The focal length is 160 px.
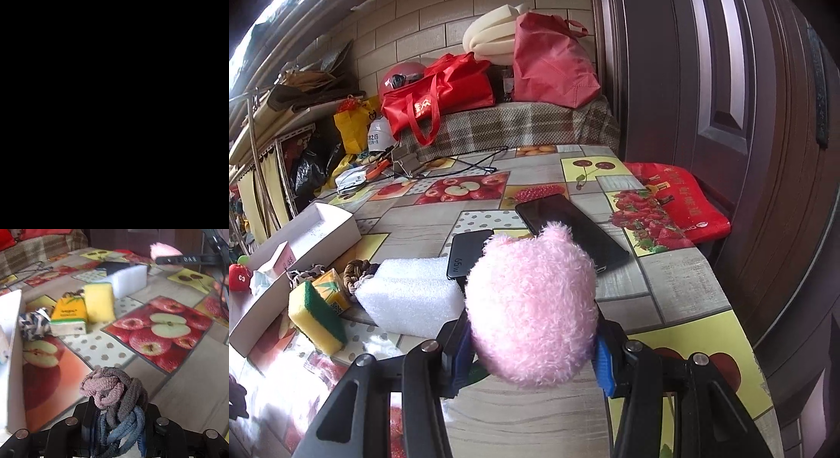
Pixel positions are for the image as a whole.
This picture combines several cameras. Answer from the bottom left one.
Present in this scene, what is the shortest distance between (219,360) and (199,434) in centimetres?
15.5

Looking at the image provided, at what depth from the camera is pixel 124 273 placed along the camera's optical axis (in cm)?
28.6

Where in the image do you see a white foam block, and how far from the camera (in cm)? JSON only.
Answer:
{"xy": [131, 280], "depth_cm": 30.3}

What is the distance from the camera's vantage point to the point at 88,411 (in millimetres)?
81

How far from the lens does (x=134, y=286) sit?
318mm

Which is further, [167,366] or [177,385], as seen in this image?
[167,366]

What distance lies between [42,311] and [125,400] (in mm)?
195

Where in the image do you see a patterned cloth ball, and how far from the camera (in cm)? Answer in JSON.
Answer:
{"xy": [34, 325], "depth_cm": 21.4}

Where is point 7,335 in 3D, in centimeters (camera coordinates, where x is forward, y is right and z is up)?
(24.1, -18.4, 1.6)

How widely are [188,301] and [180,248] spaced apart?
37.9 centimetres

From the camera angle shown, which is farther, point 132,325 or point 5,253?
point 5,253

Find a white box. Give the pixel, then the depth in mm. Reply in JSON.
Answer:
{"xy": [16, 337], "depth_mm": 186}

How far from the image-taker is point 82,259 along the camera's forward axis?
0.575m

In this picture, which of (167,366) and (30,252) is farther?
(30,252)

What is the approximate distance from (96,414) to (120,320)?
0.194 m

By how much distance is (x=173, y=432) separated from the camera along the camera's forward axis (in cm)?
6.6

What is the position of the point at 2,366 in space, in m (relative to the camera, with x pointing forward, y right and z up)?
(0.186, -0.155, -0.030)

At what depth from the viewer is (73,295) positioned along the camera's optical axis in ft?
0.976

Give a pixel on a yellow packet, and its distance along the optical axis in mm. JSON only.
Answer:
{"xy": [70, 311], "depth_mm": 232}

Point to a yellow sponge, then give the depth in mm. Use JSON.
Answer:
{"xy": [99, 302], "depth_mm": 232}

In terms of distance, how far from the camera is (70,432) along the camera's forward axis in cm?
6.9

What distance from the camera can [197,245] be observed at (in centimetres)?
47.2

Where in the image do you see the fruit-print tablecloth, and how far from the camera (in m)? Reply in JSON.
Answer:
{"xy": [170, 369], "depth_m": 0.182}
